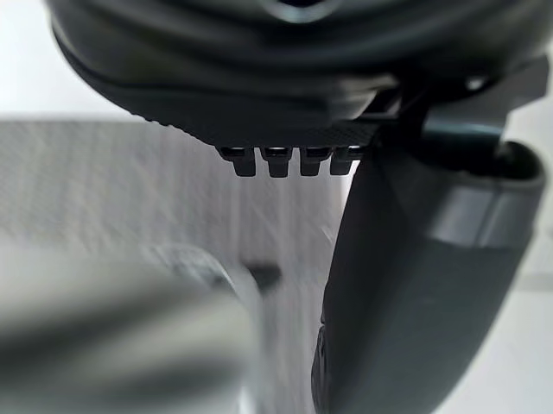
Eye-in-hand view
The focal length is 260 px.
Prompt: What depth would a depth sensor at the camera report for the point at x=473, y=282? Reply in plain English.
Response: The distance from the camera to the point at x=473, y=282 is 4.7 centimetres.

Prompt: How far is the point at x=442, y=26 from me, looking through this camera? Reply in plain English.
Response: Looking through the camera, the point at x=442, y=26 is about 3.9 centimetres away.

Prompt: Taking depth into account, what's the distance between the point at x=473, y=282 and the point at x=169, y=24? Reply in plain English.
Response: The straight-line distance between the point at x=473, y=282 and the point at x=169, y=24 is 6.8 centimetres.

